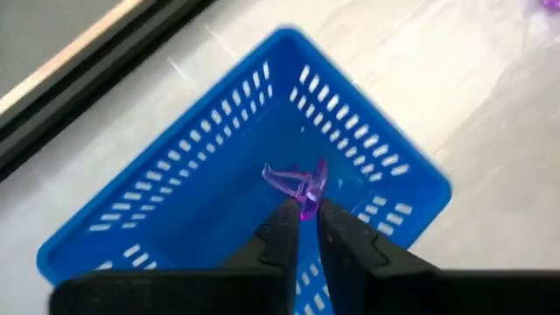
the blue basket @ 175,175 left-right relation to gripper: left
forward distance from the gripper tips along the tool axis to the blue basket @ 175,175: 0.048 m
